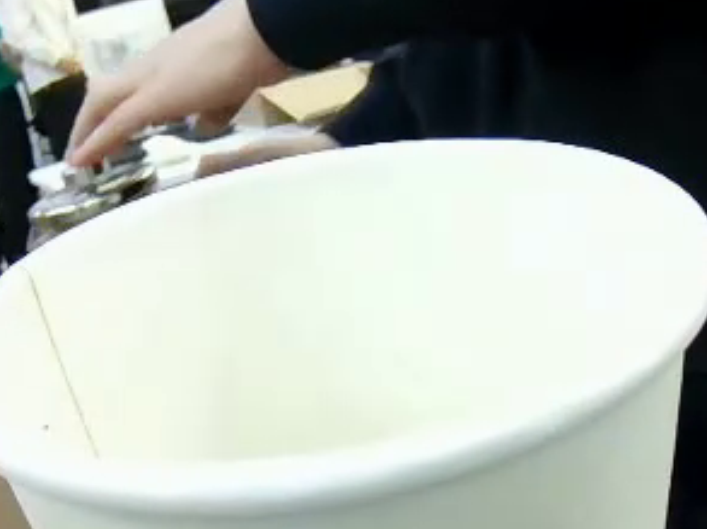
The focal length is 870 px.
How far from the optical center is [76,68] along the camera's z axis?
4009mm

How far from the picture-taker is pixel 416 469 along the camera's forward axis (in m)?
0.06

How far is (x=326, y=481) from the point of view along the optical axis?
0.06 meters

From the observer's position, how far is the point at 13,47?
385.0 centimetres

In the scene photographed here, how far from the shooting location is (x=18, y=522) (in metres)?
0.49

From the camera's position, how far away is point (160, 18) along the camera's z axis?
5013 millimetres

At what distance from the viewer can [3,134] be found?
4.30 m
